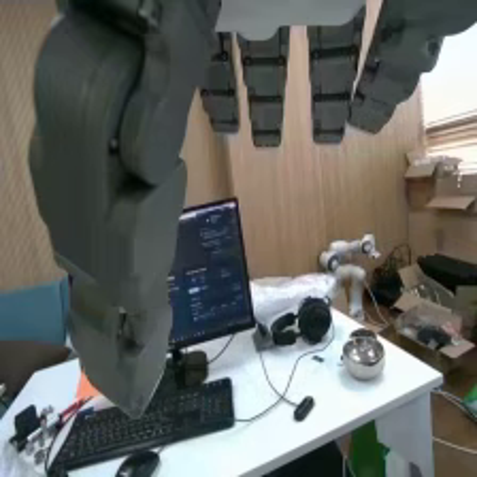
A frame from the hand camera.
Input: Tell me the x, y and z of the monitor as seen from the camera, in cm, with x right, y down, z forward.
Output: (-10.1, 11.8, 93.4)
